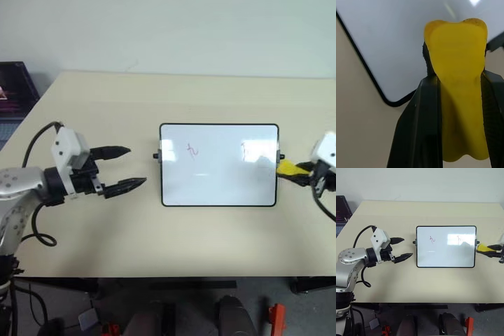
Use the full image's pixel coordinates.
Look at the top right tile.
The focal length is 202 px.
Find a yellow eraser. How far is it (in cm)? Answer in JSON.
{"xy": [456, 46], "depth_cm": 9.1}
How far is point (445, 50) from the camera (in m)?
0.091
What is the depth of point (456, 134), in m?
0.088
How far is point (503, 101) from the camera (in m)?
0.070
